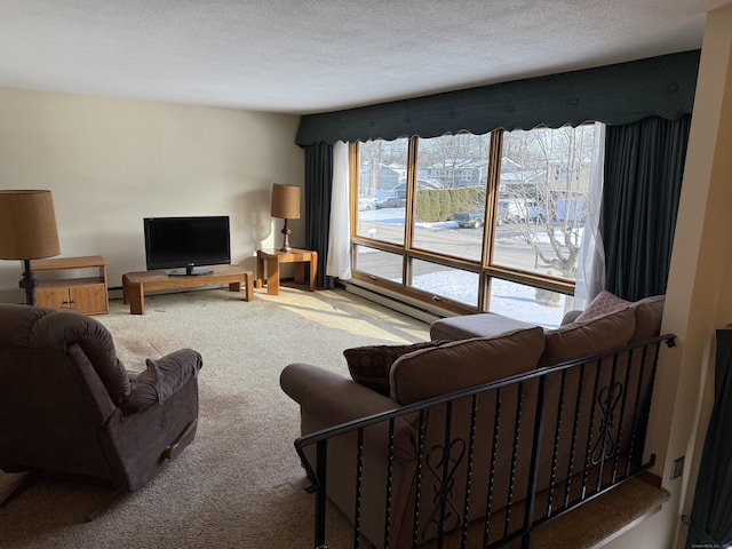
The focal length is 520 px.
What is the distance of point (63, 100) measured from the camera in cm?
544

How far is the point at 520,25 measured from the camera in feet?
8.49

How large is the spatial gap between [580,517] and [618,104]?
2569 millimetres

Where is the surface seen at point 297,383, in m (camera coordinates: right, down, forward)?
(-0.30, 0.49, 2.30)

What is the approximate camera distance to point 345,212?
6559 millimetres

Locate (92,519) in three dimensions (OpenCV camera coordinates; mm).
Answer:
(-1226, 1098, 2307)

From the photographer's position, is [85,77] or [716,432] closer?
[716,432]

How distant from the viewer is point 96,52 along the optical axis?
11.0 ft

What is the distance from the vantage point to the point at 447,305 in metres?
5.30

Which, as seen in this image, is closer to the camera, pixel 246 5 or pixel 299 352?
pixel 246 5

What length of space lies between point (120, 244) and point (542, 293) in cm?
469

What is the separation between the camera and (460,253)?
5160mm

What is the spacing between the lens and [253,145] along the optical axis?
6645 millimetres

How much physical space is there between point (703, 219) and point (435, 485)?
65.3 inches

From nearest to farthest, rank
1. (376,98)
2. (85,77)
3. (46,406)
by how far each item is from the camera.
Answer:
1. (46,406)
2. (85,77)
3. (376,98)

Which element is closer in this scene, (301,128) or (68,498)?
(68,498)

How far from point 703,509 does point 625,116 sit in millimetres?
2357

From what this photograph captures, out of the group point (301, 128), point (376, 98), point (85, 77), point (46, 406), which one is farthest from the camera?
point (301, 128)

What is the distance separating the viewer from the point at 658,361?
254cm

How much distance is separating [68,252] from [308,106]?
314cm

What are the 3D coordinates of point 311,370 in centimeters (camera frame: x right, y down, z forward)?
(-25, 44, 237)

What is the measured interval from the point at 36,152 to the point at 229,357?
10.5 ft

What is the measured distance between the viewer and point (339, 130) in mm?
6254
